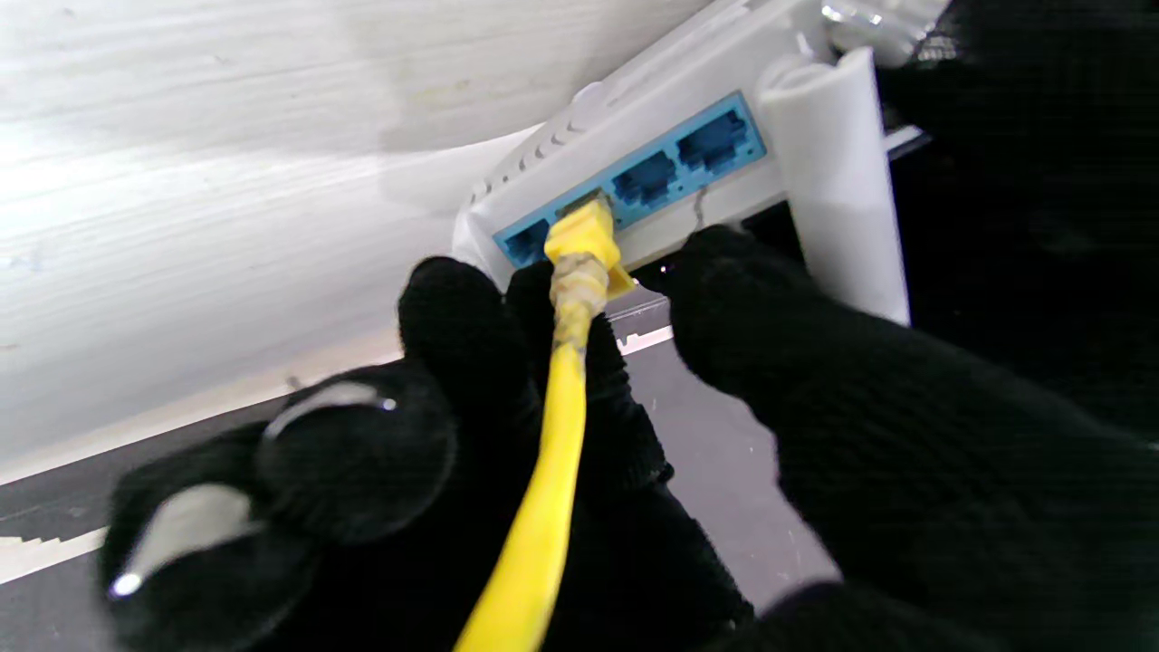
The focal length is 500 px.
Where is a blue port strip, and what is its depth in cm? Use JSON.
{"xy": [710, 146], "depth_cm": 11.4}
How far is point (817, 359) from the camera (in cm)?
6.3
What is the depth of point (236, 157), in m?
0.149
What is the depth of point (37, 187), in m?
0.127
